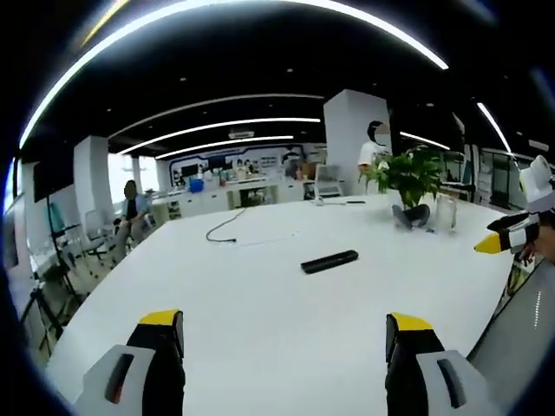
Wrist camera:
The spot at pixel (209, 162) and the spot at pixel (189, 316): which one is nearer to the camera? spot at pixel (189, 316)
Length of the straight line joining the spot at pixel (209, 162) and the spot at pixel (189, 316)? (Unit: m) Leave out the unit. 5.20
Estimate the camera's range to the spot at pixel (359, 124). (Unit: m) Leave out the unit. 2.68
